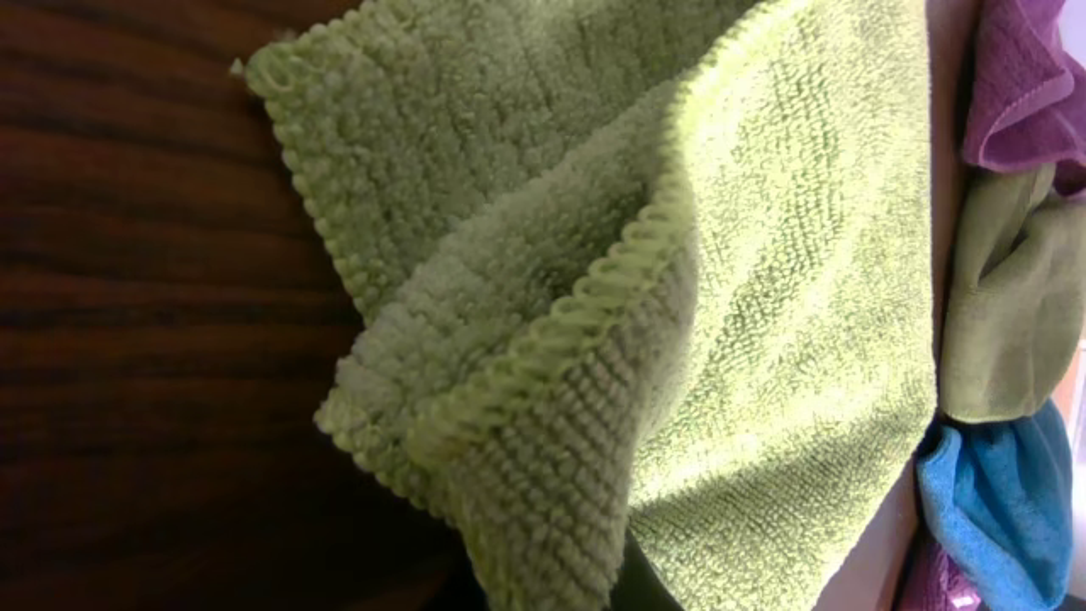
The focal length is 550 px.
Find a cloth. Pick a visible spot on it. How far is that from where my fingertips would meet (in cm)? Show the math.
Where the fingertips would meet: pixel (542, 502), depth ~ 9.5 cm
Cloth: pixel (1015, 306), depth ~ 31.7 cm
Ahead = object depth - fingertip depth = 31.7 - 9.5 = 22.2 cm
Right of the fingertips ~ 27.3 cm
Down from the fingertips ~ -3.4 cm
Total distance = sqrt(ahead**2 + right**2 + down**2) = sqrt(22.2**2 + 27.3**2 + (-3.4)**2) = 35.4 cm
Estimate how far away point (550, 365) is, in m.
0.064
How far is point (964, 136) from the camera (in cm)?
29.1
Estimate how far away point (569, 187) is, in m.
0.077
